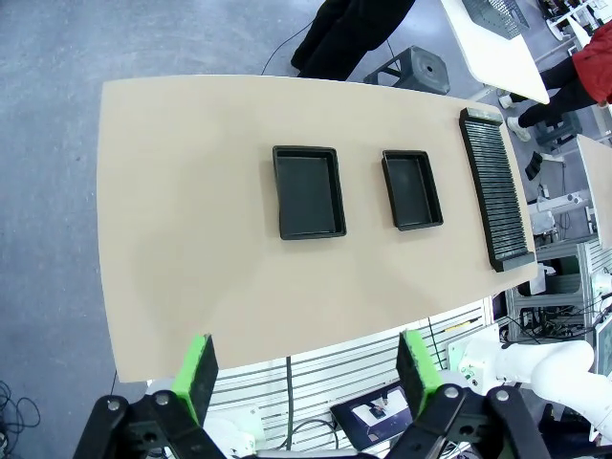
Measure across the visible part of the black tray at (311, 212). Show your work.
Physical size ≈ 13.0 cm
Edges: (278, 194), (340, 188)
Size in pixels = √((340 - 278)² + (194 - 188)²) = 62 px
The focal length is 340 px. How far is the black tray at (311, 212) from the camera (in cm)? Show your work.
Distance from the camera = focal length · physical size / size in pixels = 340 · 13.0 / 62 = 71.3 cm
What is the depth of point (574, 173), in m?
2.85
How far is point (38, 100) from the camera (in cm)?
122.5
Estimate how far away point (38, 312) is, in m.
1.13
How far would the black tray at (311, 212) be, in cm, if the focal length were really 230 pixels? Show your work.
Distance from the camera = focal length · physical size / size in pixels = 230 · 13.0 / 62 = 48.2 cm
